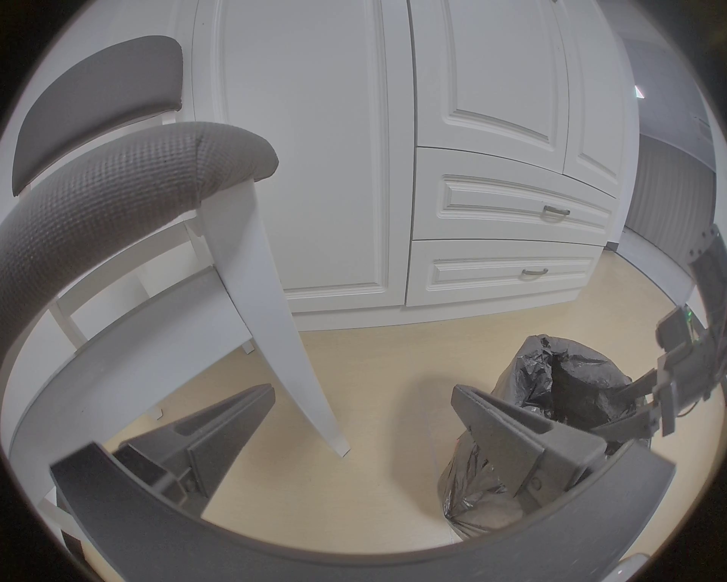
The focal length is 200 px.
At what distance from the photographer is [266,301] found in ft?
0.296

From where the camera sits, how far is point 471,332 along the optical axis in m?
0.518

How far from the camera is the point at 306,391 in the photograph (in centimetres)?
14.2

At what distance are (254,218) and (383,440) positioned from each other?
407mm

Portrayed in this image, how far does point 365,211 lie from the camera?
0.361 metres

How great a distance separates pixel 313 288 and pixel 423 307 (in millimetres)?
294

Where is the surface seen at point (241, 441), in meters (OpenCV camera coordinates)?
(-0.050, 0.063, 0.061)

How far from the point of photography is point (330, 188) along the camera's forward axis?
1.083ft

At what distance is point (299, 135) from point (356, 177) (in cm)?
12.6

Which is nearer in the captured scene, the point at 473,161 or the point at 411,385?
the point at 473,161

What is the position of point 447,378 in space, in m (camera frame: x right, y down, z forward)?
(0.200, 0.203, 0.415)

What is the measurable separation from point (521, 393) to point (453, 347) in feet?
1.124

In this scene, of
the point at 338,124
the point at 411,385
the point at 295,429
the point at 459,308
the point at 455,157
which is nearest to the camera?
the point at 338,124

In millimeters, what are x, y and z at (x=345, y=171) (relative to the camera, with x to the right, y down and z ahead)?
(-29, -214, 314)

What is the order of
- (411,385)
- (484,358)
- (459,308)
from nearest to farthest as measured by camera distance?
(411,385) < (484,358) < (459,308)

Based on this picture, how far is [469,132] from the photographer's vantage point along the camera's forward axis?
0.271m

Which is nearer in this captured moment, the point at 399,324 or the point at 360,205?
the point at 360,205

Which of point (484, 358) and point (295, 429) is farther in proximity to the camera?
point (484, 358)

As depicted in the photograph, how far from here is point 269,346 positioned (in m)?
0.101

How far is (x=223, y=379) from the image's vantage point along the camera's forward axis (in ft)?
1.392

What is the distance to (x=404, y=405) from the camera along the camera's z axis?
0.374m

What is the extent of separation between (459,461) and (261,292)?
0.253 metres

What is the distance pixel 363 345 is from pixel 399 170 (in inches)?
16.39
